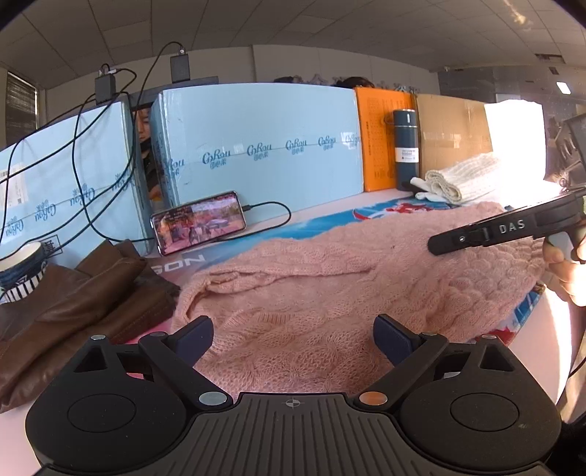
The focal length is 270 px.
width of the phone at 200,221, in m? It measures about 0.073 metres.
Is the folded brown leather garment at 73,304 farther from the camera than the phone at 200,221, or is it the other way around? The phone, I'd say.
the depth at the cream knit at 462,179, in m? 0.472 metres.
